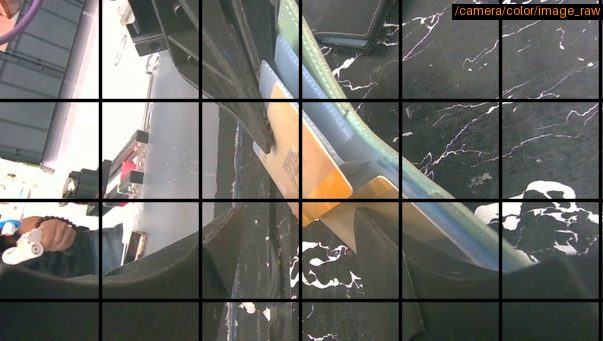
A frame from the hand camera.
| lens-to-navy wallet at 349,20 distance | 10.7 inches |
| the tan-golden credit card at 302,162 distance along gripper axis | 0.4 inches |
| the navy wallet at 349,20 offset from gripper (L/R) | Right 1.8 inches |
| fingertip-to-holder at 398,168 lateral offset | Right 1.5 inches |
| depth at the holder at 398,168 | 4.5 inches |
